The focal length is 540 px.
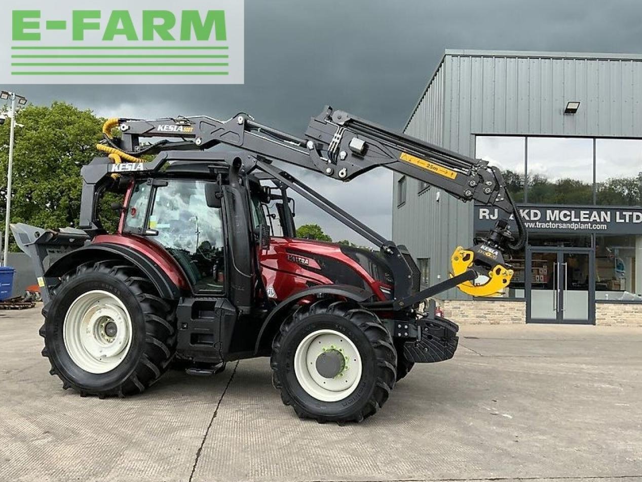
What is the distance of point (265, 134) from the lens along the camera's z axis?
6129 millimetres

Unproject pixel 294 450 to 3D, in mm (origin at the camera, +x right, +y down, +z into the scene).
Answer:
(-217, 1689, 4377)

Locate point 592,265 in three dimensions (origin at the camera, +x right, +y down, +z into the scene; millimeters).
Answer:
(7414, 659, 14869)

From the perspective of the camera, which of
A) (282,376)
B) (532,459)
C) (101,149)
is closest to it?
(532,459)

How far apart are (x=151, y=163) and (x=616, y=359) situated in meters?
8.41

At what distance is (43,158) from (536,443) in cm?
2984

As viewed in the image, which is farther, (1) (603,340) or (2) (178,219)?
(1) (603,340)

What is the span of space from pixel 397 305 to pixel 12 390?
4399mm

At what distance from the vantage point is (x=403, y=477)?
3.88 meters

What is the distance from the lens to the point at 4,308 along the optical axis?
1614 centimetres

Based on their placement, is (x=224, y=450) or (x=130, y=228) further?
(x=130, y=228)

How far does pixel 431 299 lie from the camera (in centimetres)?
601

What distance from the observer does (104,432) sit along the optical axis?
4.68 meters

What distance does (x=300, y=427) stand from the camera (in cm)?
498

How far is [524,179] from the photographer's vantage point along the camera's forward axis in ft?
49.4

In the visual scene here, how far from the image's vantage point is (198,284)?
5.95m

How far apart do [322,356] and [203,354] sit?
133cm

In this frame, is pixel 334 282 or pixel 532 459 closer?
pixel 532 459

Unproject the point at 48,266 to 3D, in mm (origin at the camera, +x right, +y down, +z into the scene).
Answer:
(-3340, 307, 6651)

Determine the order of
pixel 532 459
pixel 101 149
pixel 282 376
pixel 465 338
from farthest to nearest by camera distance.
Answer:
1. pixel 465 338
2. pixel 101 149
3. pixel 282 376
4. pixel 532 459

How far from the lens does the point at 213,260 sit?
5.95m

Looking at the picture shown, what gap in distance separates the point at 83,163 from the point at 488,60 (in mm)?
22935

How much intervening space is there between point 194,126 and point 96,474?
12.8ft
